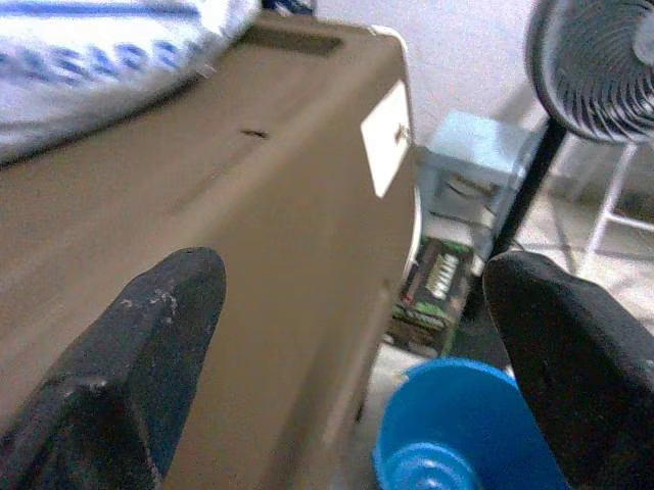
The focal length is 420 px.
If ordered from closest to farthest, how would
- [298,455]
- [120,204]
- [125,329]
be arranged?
[125,329] < [120,204] < [298,455]

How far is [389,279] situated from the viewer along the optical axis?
1.049 ft

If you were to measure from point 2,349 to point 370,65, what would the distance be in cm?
23.8

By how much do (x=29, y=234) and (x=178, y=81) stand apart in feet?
0.468

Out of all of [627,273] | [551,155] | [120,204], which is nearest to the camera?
[120,204]

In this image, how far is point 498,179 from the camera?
102.4 cm

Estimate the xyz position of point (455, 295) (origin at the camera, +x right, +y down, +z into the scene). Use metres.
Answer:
(0.255, 0.106, 0.853)

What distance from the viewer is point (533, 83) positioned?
1.729 feet

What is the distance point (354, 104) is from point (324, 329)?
130 mm

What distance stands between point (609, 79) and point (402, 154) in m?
0.374

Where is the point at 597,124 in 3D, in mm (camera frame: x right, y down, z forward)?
(343, -155, 531)

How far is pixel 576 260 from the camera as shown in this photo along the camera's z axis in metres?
1.157

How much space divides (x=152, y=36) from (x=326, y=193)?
116 millimetres

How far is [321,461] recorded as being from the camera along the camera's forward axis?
0.243 metres

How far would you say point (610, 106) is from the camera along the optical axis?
1.721ft

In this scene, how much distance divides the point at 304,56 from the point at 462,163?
0.825 meters

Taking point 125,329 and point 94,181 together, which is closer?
point 125,329

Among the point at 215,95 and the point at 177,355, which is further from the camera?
the point at 215,95

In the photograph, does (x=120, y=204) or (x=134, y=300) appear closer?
(x=134, y=300)

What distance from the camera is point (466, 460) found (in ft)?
2.463

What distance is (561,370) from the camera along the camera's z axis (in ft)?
0.233

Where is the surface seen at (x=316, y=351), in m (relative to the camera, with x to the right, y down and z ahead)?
(-0.008, 0.058, 0.222)

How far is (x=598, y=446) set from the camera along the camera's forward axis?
63 millimetres
